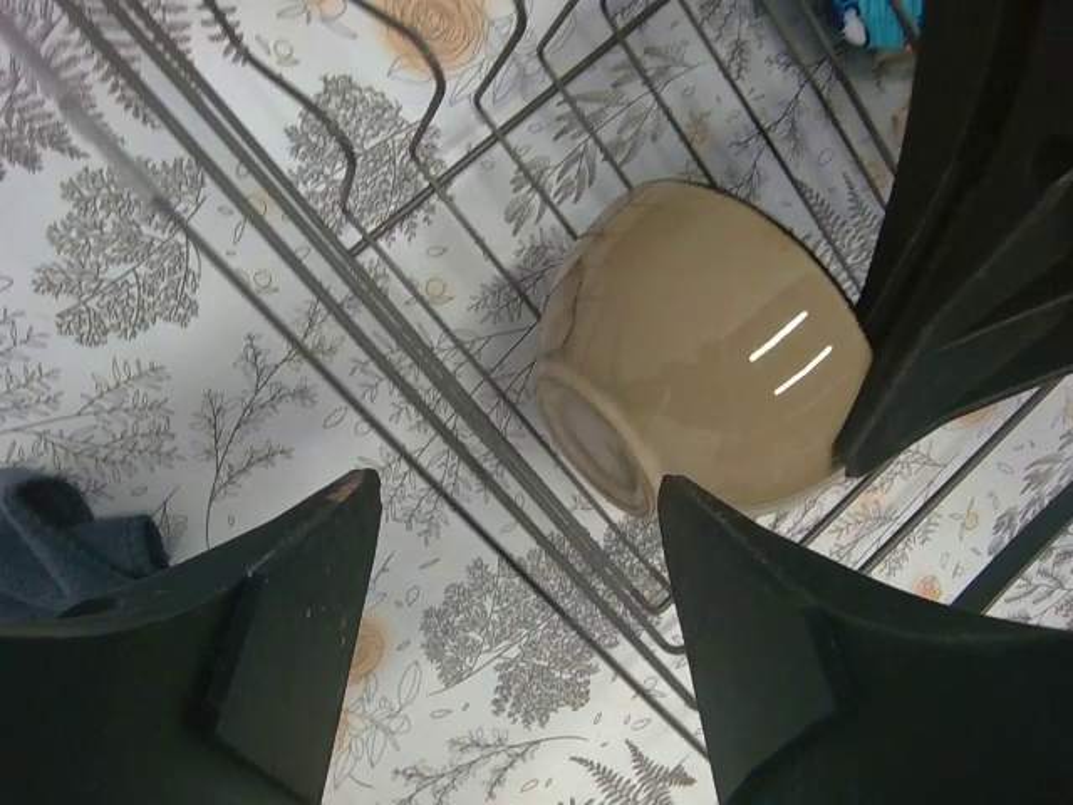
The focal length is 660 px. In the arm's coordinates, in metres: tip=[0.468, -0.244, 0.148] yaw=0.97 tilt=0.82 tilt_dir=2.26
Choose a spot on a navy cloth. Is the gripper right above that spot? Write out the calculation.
Navy cloth: at (64, 557)
Spot straight below the gripper: (434, 424)
Error right in the image ≈ -0.127 m
Error up in the image ≈ -0.038 m
Image right, in the arm's axes = (cos(yaw), sin(yaw)) = (cos(0.97), sin(0.97)) = (0.565, 0.825)
Image up, in the arm's axes = (-sin(yaw), cos(yaw)) = (-0.825, 0.565)
Move = error right · image right + error up · image up = -0.127 · (0.565, 0.825) + (-0.038) · (-0.825, 0.565) = (-0.040, -0.126) m
New position = tip + move = (0.468, -0.244) + (-0.040, -0.126) = (0.428, -0.370) m
Distance to move = √((-0.040)² + (-0.126)²) = 0.132 m
Lined up (within 0.02 m)? 0.132 ≥ 0.02, so no
